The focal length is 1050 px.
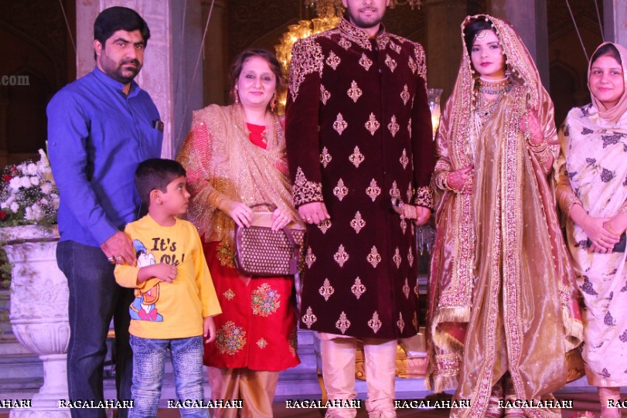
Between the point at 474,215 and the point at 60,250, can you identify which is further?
the point at 474,215

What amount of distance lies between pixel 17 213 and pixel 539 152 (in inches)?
105

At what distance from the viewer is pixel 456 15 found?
42.6 feet

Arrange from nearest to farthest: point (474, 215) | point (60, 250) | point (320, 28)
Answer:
1. point (60, 250)
2. point (474, 215)
3. point (320, 28)

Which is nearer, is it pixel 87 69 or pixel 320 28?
pixel 87 69

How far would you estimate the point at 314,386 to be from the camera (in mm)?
6055

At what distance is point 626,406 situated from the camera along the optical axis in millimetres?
4710

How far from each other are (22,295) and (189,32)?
14.4ft

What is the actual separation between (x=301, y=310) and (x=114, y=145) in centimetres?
103

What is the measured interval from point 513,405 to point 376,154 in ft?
3.82

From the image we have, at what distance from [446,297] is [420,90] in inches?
34.1

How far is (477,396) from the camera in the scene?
421cm

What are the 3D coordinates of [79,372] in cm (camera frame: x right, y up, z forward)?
(-80, -55, 363)

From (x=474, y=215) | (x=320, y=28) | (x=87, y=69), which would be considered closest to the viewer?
(x=474, y=215)

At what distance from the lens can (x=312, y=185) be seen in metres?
4.10

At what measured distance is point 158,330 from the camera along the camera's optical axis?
12.1 ft

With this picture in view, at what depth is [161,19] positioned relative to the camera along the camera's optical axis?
20.1 feet

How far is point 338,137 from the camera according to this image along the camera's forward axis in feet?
13.7

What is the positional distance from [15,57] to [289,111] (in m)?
14.2

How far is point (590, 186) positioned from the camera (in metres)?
4.42

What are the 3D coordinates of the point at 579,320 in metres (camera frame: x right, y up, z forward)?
(1.10, -0.46, 4.28)

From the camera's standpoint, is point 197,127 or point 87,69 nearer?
point 197,127

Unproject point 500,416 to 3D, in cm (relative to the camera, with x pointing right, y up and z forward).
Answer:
(77, -86, 433)
